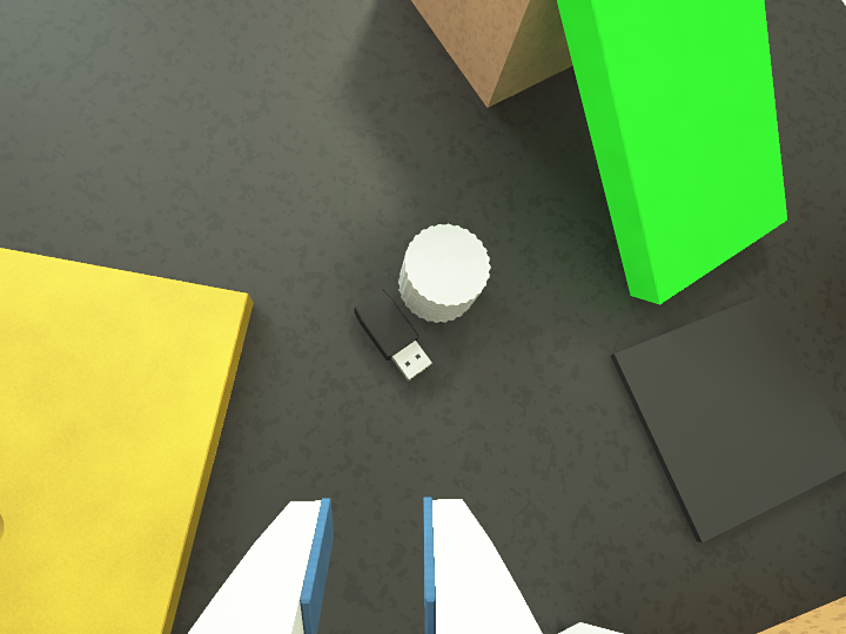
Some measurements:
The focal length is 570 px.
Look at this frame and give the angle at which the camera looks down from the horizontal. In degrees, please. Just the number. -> 73
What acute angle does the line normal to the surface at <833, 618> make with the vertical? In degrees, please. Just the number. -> 90
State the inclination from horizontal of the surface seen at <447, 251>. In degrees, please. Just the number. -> 0
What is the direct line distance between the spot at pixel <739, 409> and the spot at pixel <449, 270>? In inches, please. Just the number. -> 5.7
